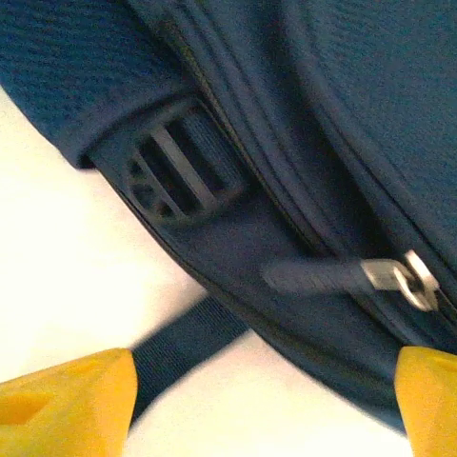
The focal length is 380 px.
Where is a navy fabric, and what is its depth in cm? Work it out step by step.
Location: (192, 338)
Opposite edges: (155, 332), (187, 371)
Apparent span = sqrt((187 - 155)**2 + (371 - 332)**2) = 50 px
Actual span ~ 2.1 cm
Depth = focal length * actual span / apparent span = 380 * 2.1 / 50 = 16.0 cm
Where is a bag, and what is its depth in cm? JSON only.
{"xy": [340, 235], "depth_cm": 9.9}
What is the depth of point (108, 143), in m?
0.11
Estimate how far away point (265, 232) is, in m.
0.11
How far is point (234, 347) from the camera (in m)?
0.16
